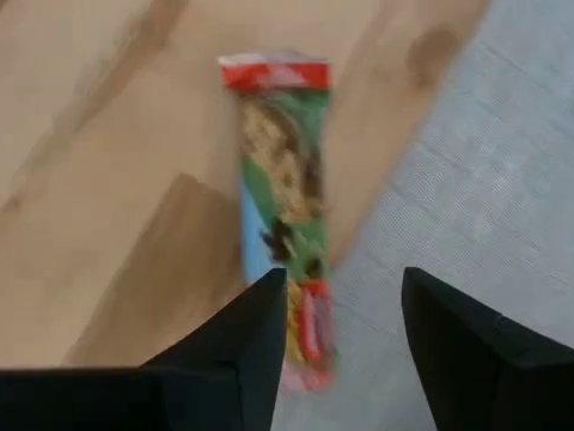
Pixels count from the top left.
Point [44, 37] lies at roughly 158 mm from the camera.
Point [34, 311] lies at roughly 157 mm from the camera.
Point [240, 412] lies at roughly 63 mm from the camera.
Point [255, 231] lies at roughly 149 mm from the camera.
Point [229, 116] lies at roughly 164 mm from the camera.
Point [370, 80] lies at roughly 170 mm from the camera.
